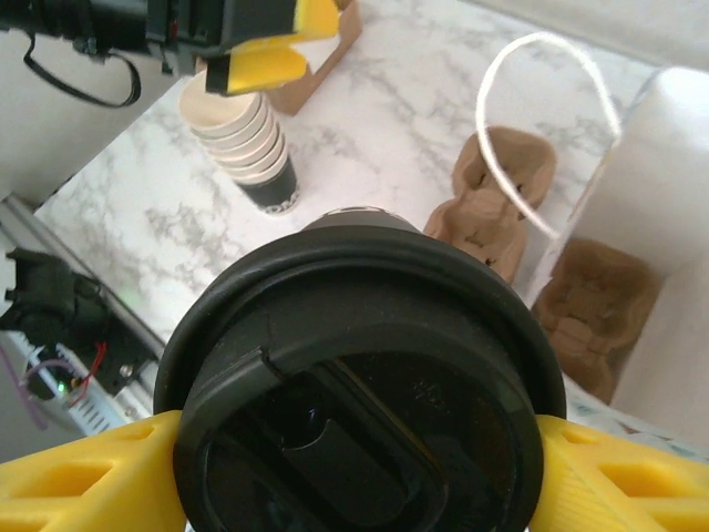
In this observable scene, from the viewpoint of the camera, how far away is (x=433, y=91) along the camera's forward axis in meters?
0.647

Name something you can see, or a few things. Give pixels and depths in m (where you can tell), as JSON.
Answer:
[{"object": "takeout coffee", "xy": [355, 388], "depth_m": 0.075}, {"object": "cardboard carrier", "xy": [593, 316], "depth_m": 0.466}, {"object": "paper bag", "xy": [676, 200], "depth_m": 0.338}, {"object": "white string handle", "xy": [600, 85]}]

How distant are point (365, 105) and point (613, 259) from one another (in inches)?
15.91

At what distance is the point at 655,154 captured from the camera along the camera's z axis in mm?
319

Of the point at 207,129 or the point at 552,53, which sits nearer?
the point at 207,129

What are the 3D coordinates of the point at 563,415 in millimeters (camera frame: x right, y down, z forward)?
(44, 31, 92)

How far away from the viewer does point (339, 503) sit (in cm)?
8.3

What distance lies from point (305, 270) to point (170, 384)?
0.128ft

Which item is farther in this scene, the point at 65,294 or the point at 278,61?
the point at 65,294

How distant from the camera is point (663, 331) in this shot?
1.245ft

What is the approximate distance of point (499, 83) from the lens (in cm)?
63.4

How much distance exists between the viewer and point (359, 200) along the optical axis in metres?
0.590

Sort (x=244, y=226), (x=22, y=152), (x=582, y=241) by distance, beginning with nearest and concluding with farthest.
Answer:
(x=582, y=241)
(x=244, y=226)
(x=22, y=152)

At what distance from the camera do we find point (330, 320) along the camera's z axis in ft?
0.236

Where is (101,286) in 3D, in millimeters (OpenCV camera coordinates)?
(-350, 23, 600)

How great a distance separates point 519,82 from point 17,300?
2.227ft

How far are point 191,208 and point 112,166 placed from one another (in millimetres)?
179

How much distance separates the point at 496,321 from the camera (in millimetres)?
85
